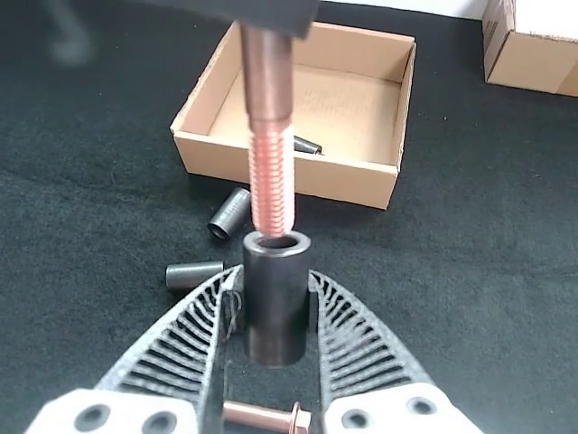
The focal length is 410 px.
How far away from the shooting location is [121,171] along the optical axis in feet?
1.08

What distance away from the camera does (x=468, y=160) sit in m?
0.33

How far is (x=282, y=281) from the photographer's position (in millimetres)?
115

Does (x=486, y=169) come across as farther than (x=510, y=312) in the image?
Yes

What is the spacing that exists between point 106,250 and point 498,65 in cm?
35.3

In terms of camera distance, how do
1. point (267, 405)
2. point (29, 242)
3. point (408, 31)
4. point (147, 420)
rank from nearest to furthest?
point (147, 420)
point (267, 405)
point (29, 242)
point (408, 31)

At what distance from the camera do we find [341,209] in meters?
0.31

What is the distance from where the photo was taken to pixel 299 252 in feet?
0.37

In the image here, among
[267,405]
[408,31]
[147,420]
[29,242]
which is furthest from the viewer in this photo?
[408,31]

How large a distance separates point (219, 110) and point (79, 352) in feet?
0.69

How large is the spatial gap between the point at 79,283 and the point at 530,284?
0.30 m

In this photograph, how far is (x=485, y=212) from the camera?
0.30m

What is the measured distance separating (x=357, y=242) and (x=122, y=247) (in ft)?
0.54

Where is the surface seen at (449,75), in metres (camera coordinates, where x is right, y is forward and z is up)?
(0.156, 0.391, 0.128)

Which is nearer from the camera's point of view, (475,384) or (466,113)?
(475,384)

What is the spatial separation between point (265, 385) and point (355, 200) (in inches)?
5.48

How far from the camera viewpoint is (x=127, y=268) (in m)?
0.28

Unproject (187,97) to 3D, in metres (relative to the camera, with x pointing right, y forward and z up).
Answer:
(-0.092, 0.385, 0.106)

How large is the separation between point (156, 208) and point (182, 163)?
4.8 cm

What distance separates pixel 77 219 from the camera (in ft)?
0.99

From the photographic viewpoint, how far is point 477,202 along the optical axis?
308 millimetres

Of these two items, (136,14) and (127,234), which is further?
(136,14)

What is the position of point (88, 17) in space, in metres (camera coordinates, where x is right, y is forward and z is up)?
(-0.222, 0.463, 0.217)
